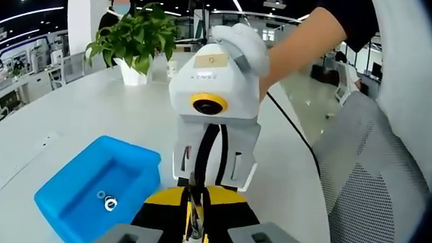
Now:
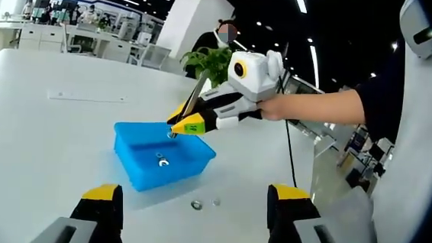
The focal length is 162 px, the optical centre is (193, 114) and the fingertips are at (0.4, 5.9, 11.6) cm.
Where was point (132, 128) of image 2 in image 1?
[56, 184]
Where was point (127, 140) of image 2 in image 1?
[56, 206]
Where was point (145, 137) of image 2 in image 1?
[75, 184]
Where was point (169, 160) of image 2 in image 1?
[114, 196]
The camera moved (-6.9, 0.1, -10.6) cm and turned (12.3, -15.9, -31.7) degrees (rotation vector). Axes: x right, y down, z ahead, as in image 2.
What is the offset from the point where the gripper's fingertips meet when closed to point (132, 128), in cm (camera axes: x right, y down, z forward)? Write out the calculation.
Same point in image 1: (56, 184)
Lens distortion: too large to triangulate
Estimated depth ≈ 28.8 cm
Right of the camera ≈ -11.6 cm
Down from the camera ≈ 2.6 cm
From the fingertips = (right, down, depth) - fingertips = (-11.6, 2.6, 28.8) - (0.4, 5.9, 11.6) = (-12.0, -3.3, 17.2) cm
Would closing now pinch that exact spot? no
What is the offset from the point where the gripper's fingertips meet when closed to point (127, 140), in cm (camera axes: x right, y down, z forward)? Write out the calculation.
Same point in image 1: (56, 206)
Lens distortion: too large to triangulate
Estimated depth ≈ 29.1 cm
Right of the camera ≈ -12.8 cm
Down from the camera ≈ 5.0 cm
From the fingertips = (right, down, depth) - fingertips = (-12.8, 5.0, 29.1) - (0.4, 5.9, 11.6) = (-13.2, -0.9, 17.5) cm
Would closing now pinch that exact spot? no
